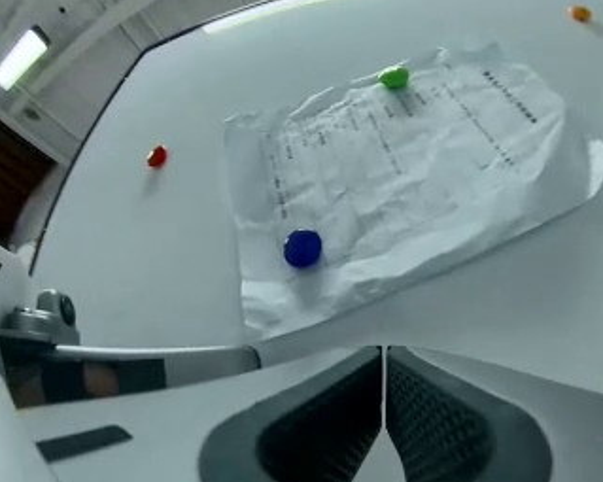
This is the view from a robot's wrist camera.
camera-nearest of the paper seen at (399, 172) and the spot at pixel (309, 418) - the spot at pixel (309, 418)
closest between the spot at pixel (174, 309) and the spot at pixel (252, 333) - the spot at pixel (252, 333)
the spot at pixel (233, 199) camera distance - 27 cm
